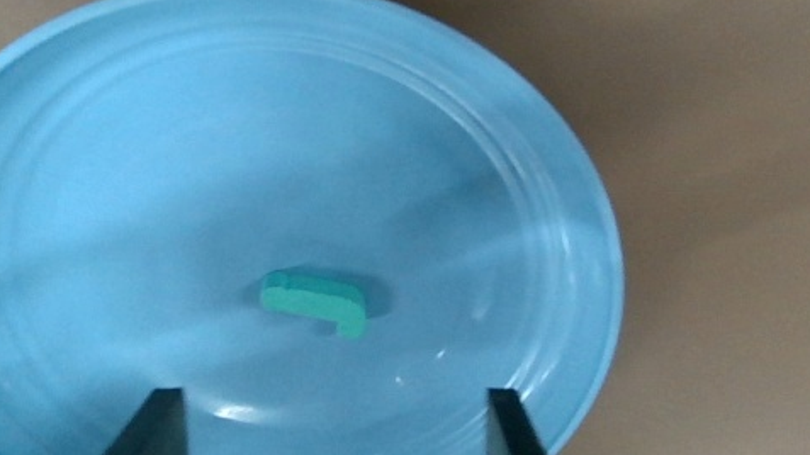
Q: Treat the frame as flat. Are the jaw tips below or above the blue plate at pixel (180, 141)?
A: below
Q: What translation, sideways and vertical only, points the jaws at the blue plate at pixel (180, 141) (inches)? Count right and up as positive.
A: (-1.7, +2.6)
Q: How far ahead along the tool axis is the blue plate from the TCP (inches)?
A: 0.8
